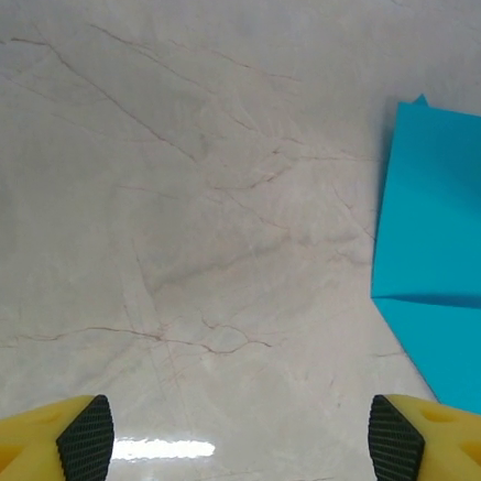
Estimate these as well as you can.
Q1. Say how far the tool tip is from the teal paper sheet at (456, 174).
A1. 191 millimetres.

